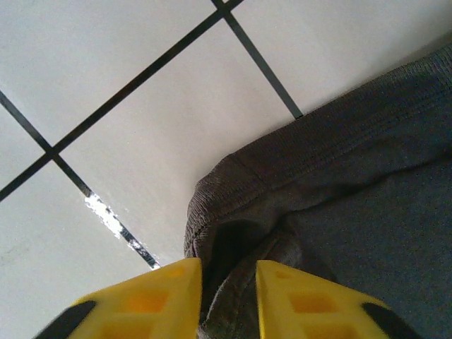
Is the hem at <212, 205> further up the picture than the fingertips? Yes.
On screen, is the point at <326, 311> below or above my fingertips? The point at <326, 311> appears below the fingertips in the picture.
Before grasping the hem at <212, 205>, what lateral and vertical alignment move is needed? Shift it 0.6 cm left and 1.0 cm up.
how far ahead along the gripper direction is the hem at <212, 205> Roughly 2.6 cm.
